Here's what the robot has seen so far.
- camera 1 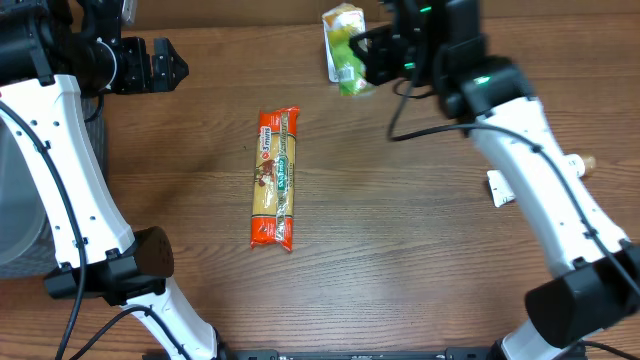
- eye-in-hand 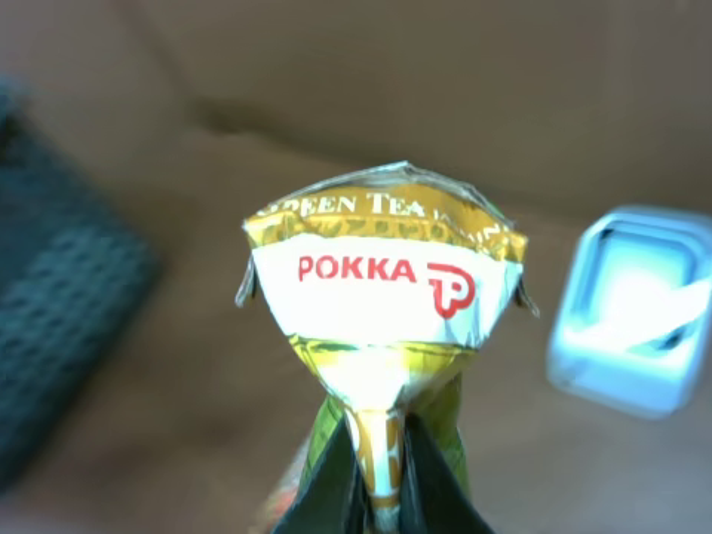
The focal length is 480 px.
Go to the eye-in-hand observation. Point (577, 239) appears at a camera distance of 46 cm.
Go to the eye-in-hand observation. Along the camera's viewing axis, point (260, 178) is 72 cm out.
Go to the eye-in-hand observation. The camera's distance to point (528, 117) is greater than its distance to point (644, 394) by 8 cm.
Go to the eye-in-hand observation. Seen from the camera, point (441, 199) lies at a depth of 9 cm.
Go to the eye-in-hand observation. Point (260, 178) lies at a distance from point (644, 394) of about 56 cm.
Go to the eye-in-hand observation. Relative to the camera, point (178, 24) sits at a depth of 70 cm.
